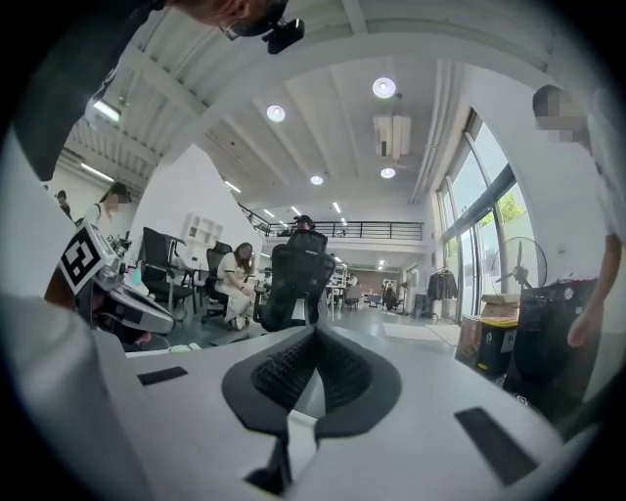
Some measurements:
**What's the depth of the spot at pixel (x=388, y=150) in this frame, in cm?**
434.5 cm

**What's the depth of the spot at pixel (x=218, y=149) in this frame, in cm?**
529.9 cm

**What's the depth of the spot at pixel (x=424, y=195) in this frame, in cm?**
531.5 cm

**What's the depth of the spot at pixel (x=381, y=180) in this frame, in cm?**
639.3 cm

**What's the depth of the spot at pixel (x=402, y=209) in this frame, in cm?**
614.2 cm

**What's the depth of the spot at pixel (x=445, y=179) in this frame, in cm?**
395.2 cm

